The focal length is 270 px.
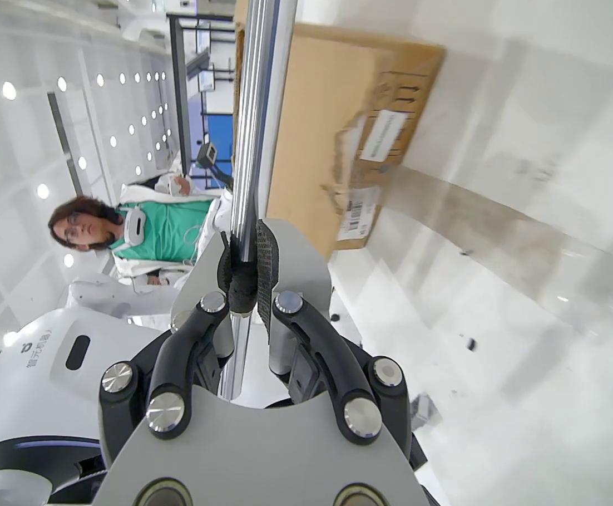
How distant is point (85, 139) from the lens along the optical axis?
149.13 inches

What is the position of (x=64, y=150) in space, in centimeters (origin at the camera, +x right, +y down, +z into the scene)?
(-365.3, -151.9, 339.8)

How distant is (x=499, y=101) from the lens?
0.606 ft

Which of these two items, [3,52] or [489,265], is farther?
[3,52]

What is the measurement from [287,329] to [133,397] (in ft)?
0.14

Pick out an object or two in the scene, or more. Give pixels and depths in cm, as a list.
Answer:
- rod [258, 107]: 9.1 cm

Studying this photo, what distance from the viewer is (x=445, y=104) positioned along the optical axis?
229 mm

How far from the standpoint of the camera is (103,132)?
4.12 meters

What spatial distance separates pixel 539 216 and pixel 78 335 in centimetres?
62.1

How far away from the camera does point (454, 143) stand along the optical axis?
0.740 feet

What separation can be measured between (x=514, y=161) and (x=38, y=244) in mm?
4704

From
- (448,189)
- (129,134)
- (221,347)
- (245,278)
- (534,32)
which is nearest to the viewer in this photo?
(221,347)

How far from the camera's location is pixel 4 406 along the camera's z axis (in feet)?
1.05

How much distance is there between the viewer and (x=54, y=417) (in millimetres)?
340

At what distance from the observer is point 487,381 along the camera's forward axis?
0.715 ft

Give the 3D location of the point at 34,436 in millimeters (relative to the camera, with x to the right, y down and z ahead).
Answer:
(-375, 260, 320)

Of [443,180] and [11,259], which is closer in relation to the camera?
[443,180]

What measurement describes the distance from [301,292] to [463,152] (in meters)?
0.20
